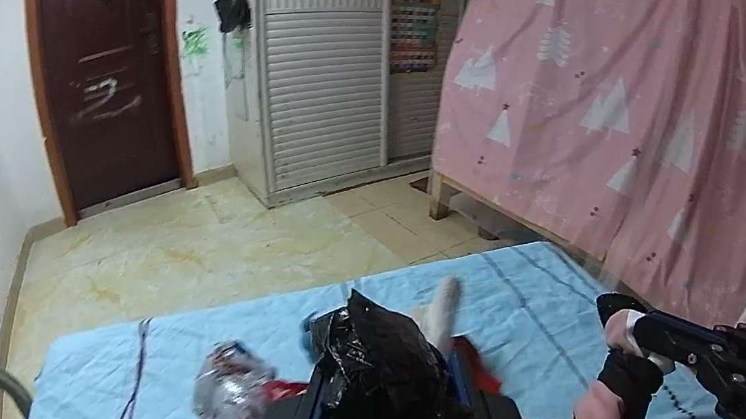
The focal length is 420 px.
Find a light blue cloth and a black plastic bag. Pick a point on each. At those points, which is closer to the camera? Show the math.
Light blue cloth: at (528, 313), depth: about 38.9 cm
Black plastic bag: at (396, 416), depth: about 9.4 cm
Depths: 9.4 < 38.9
Answer: black plastic bag
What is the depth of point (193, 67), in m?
2.047
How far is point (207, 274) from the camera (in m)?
1.664
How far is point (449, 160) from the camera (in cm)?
187.4
